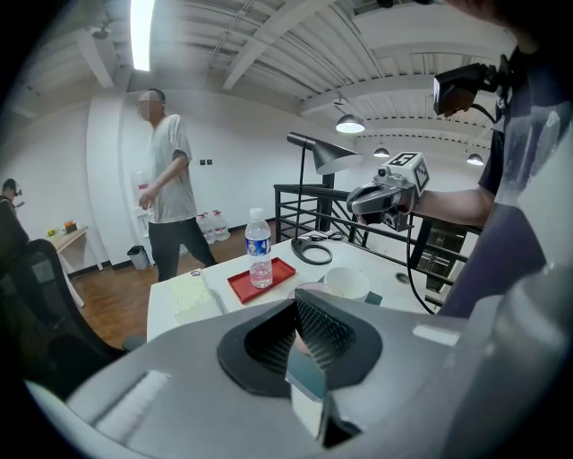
**Question:** Which of the point at [294, 125] and the point at [213, 203] is at the greater distance from the camera?
**Answer:** point at [294, 125]

**Question:** depth check: the point at [219, 215] beyond the point at [182, 306]?
**Answer:** yes

**Question:** Work out how far the point at [200, 219] is from the camera's viewpoint. (in m) Digits only.
**Answer:** 1.97

**Question:** Can you tell how far the point at [396, 127] is from the camera? (in m) Digits only.
**Answer:** 2.63

